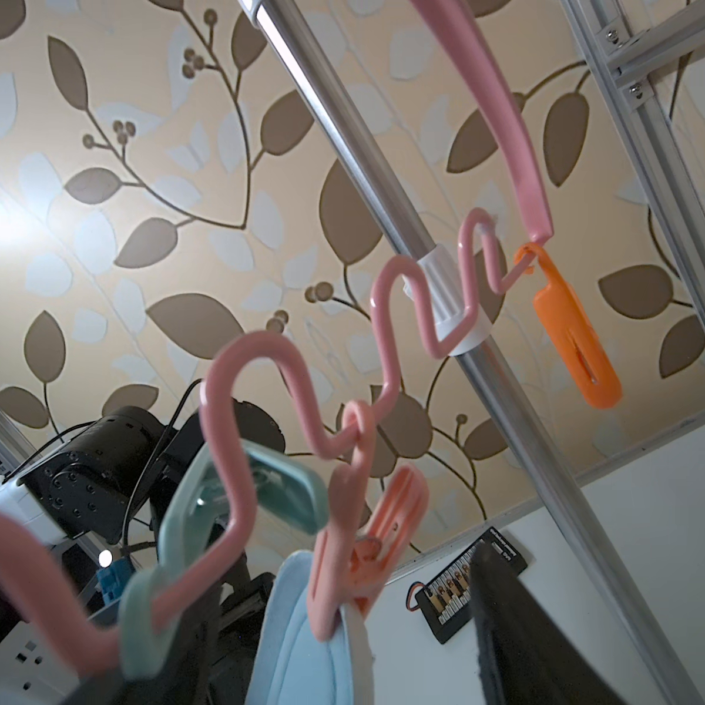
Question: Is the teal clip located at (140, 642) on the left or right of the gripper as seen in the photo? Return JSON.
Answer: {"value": "left"}

